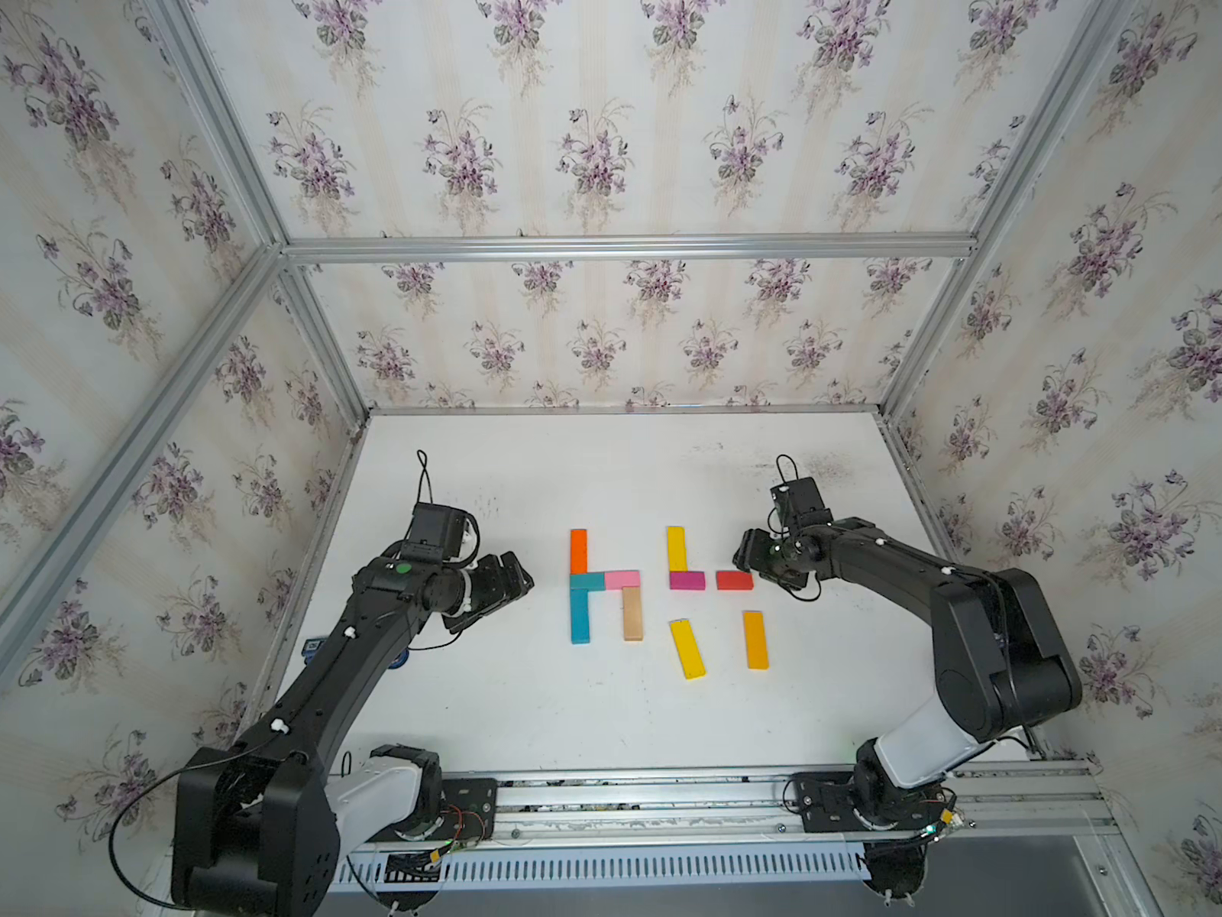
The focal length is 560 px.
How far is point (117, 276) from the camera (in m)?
0.660
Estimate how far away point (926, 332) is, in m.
1.104
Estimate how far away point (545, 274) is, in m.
1.032
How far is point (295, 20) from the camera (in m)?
0.731
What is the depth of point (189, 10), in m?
0.715
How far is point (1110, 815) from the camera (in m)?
0.752
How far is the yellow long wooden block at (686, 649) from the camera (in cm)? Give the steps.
Physical size ≈ 9.5 cm
Edges: (677, 619), (696, 679)
Apparent size = √((696 − 677)² + (679 − 619)²) = 63 px
Depth = focal length × physical size / apparent size = 560 × 9.5 / 63 = 84.4 cm
